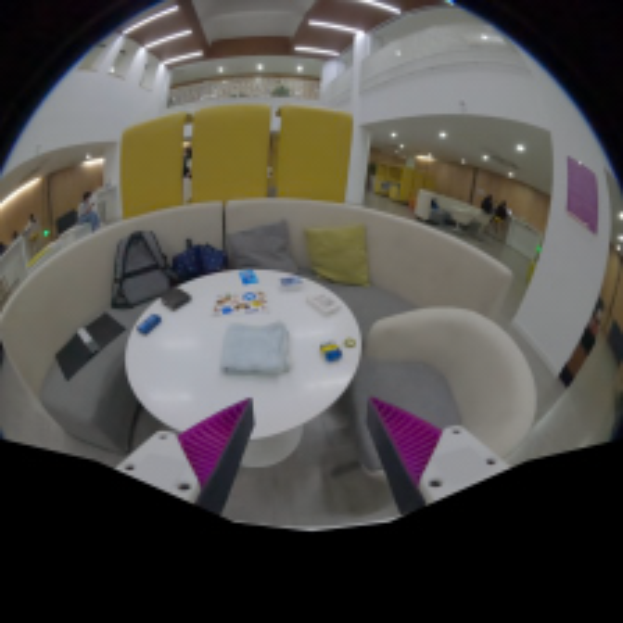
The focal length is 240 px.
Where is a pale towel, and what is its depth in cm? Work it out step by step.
Pixel: (246, 349)
Edge pixels: (223, 349), (287, 349)
Size in the image = 287 - 223 = 64 px
Physical size ≈ 19.0 cm
Distance = focal length · physical size / size in the image = 240 · 19.0 / 64 = 71.2 cm
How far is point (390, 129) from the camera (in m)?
5.04
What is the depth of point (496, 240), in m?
6.49
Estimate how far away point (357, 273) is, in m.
1.58
